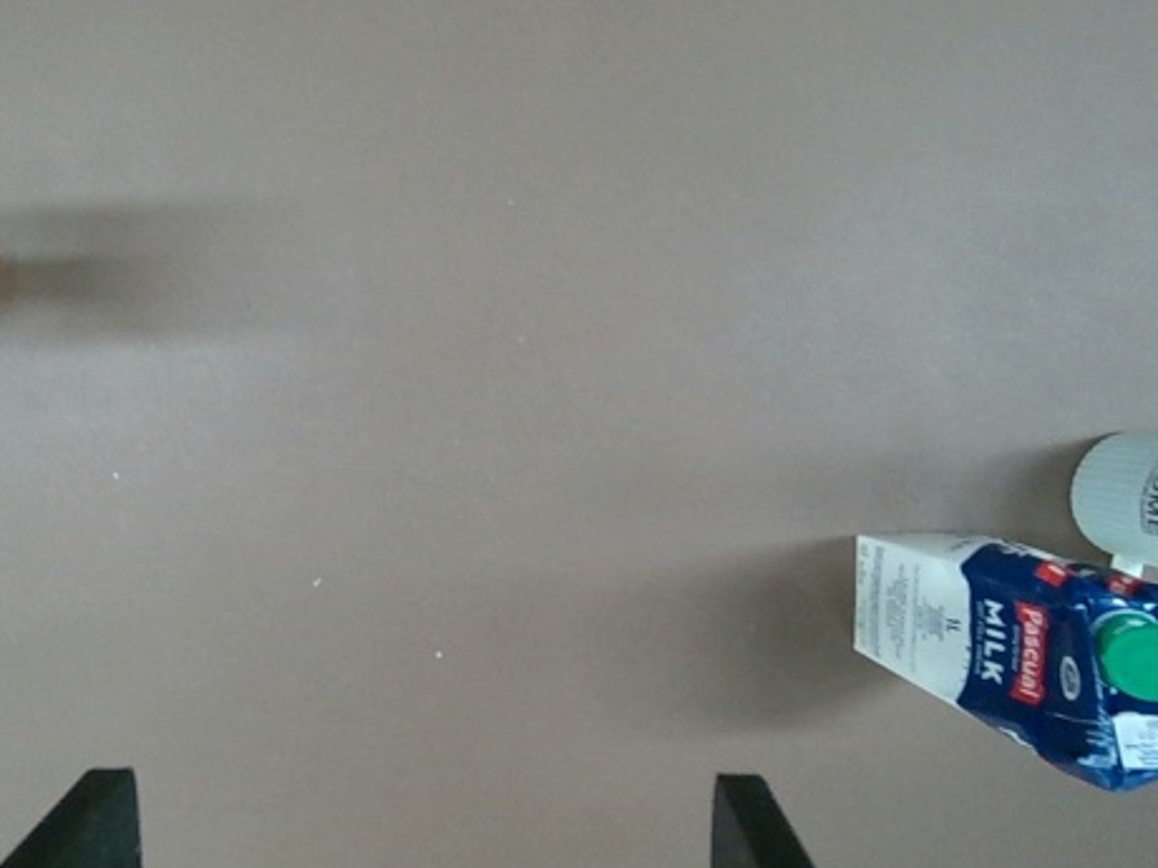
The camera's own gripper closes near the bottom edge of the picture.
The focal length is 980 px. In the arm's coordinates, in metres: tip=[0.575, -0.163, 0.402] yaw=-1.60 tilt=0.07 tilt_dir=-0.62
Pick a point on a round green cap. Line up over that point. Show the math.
Round green cap: at (1146, 660)
Going straight down, the gripper lands at: (443, 549)
Gap right in the image ≈ 0.276 m
Gap up in the image ≈ -0.027 m
Image right, in the arm's axes = (cos(yaw), sin(yaw)) = (cos(-1.60), sin(-1.60)) = (-0.029, -1.000)
Image up, in the arm's axes = (-sin(yaw), cos(yaw)) = (1.000, -0.029)
Move = gap right × image right + gap up × image up = 0.276 × (-0.029, -1.000) + (-0.027) × (1.000, -0.029) = (-0.035, -0.275) m
Target = tip + move = (0.575, -0.163) + (-0.035, -0.275) = (0.540, -0.438) m
Length of the move = √((-0.035)² + (-0.275)²) = 0.277 m
Lined up to begin with (within 0.02 m)? 0.277 ≥ 0.02, so no
